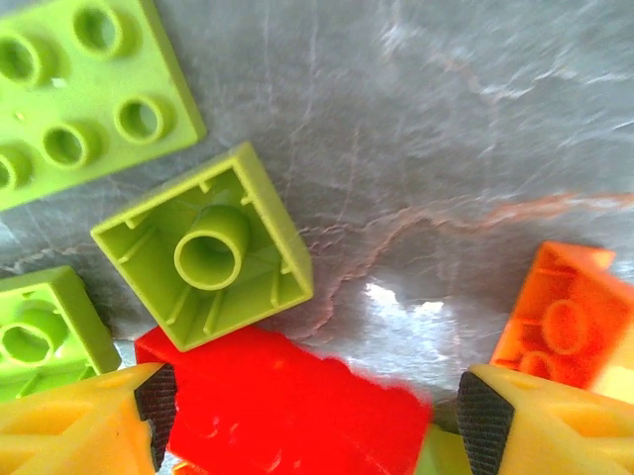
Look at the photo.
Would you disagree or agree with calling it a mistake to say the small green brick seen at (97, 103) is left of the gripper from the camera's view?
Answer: Disagree.
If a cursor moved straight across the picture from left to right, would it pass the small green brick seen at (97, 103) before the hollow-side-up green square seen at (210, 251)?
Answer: Yes.
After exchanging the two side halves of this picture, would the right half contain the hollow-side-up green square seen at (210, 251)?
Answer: Yes.
